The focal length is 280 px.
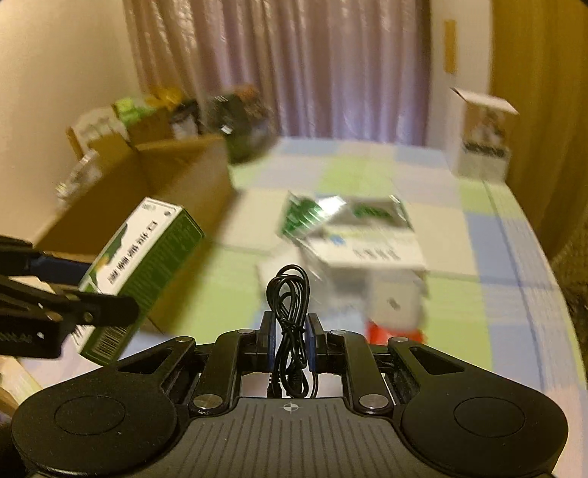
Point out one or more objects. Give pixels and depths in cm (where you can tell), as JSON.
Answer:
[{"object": "white medicine carton", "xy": [370, 247], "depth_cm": 33.7}, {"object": "red sachet", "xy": [393, 333]}, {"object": "coiled black cable", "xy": [289, 323]}]

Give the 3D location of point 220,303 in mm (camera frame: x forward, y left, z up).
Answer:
(358, 97, -84)

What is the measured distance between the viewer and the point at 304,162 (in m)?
0.658

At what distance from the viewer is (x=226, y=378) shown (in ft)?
0.211

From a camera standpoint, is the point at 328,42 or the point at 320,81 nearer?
the point at 328,42

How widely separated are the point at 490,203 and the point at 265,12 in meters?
1.428

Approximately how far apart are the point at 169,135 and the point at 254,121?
96.3 cm

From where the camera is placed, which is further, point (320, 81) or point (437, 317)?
point (320, 81)

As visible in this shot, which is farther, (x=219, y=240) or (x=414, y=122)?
(x=414, y=122)

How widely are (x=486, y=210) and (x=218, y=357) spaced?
1.864ft

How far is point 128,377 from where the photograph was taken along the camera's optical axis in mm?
57

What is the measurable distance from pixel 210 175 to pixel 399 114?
134.3 centimetres

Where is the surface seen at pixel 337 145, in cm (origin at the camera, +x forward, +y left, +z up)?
(72.6, -11.8, 25.3)

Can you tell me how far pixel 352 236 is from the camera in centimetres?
35.5

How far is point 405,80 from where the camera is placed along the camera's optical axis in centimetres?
125.2

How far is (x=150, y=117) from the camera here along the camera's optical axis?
1163mm

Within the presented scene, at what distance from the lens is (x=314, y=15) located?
114.8 cm

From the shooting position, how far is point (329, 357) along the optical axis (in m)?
0.089
